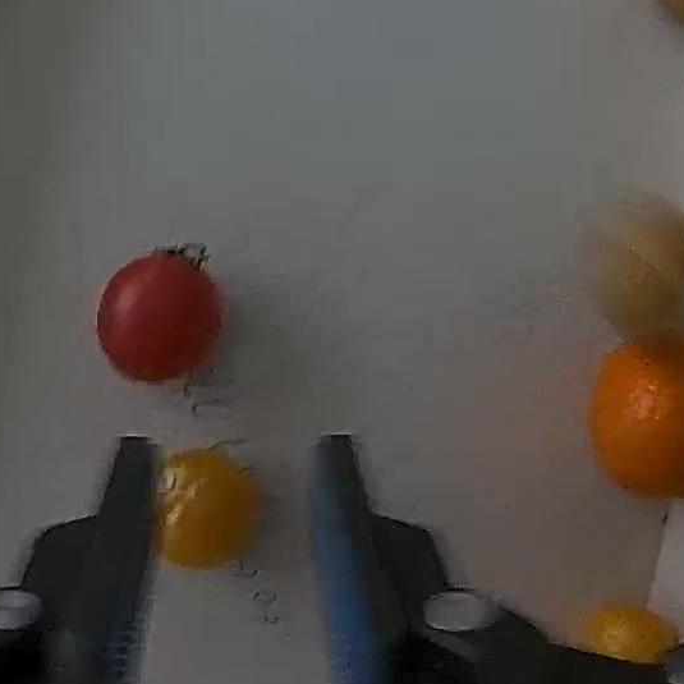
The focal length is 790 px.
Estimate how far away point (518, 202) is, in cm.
17.7
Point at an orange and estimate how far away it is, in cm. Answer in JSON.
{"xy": [665, 402], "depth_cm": 14.5}
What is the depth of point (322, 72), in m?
0.177
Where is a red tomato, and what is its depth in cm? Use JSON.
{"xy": [161, 303], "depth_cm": 14.7}
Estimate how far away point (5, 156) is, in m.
0.169
